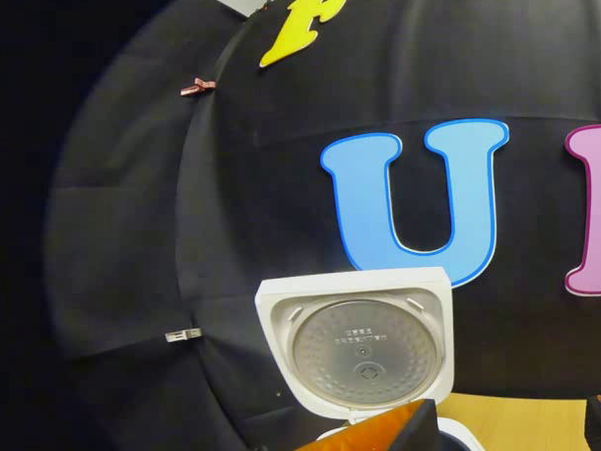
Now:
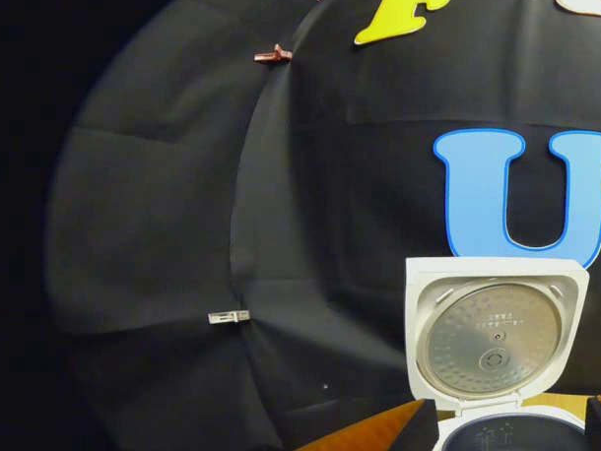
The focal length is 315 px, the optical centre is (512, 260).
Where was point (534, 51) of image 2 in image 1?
[413, 44]
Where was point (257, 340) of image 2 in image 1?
[211, 354]
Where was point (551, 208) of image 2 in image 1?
[437, 209]
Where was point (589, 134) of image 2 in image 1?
[468, 122]
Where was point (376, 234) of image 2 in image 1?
[292, 250]
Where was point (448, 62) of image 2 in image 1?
[333, 72]
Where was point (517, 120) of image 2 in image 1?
[394, 120]
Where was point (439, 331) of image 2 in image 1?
[301, 348]
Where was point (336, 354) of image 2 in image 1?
hidden
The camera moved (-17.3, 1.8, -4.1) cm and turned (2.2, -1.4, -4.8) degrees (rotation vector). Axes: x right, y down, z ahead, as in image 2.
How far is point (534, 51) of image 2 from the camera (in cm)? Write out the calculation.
Match in image 1: (413, 44)
Lens distortion: too large to triangulate
Estimated depth ≈ 47.9 cm
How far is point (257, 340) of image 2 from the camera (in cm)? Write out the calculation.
Match in image 1: (211, 354)
Lens distortion: too large to triangulate
Estimated depth ≈ 50.5 cm
